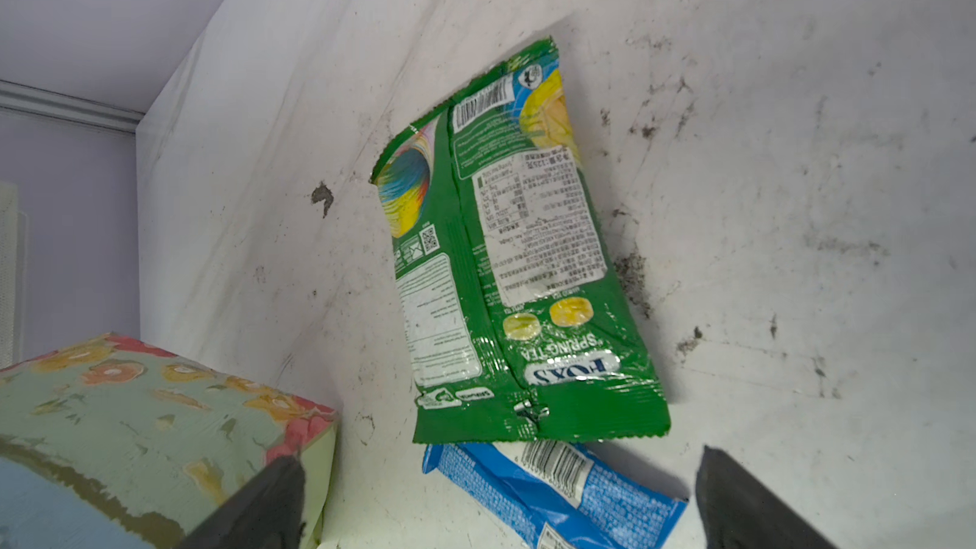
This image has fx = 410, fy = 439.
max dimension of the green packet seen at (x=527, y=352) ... 0.163 metres
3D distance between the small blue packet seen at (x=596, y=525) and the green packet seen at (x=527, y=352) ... 0.072 metres
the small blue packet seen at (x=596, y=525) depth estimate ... 0.171 metres
